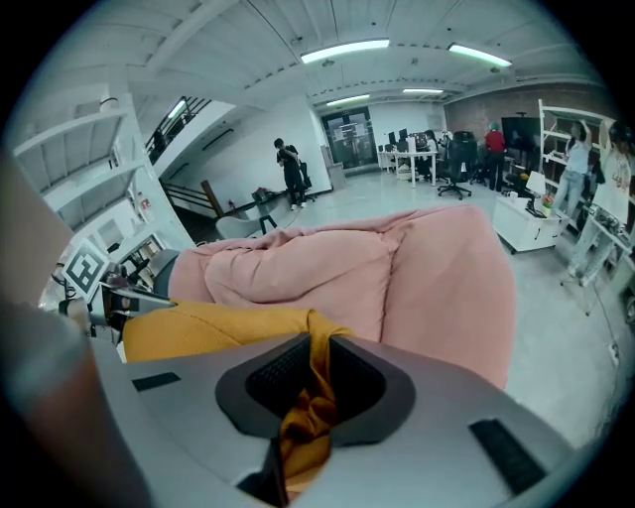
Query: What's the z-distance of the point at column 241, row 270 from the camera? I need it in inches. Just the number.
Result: 9.3
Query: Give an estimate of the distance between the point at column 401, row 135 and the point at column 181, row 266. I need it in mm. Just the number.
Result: 4299
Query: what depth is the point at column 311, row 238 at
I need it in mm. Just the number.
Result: 211
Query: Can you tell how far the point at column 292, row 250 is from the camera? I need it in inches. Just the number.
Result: 8.3
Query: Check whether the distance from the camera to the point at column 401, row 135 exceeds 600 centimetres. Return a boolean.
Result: false
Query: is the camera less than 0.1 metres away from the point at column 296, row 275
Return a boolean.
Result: false
